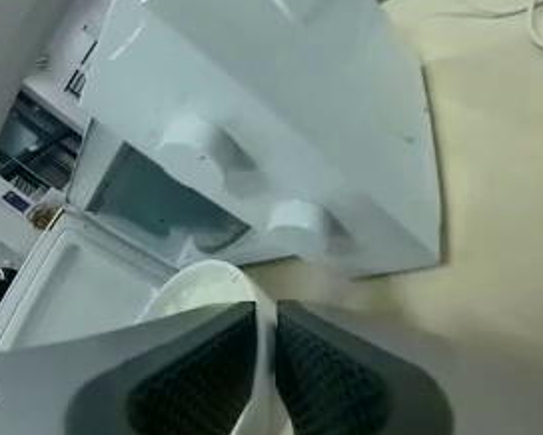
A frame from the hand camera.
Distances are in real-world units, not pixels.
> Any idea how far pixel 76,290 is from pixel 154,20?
45.1 cm
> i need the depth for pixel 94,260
44.1 cm
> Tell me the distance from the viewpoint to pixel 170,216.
52.7 cm
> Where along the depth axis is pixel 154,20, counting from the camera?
9.4 cm
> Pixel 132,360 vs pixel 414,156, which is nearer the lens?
pixel 132,360
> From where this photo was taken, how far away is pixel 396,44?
28.2 cm
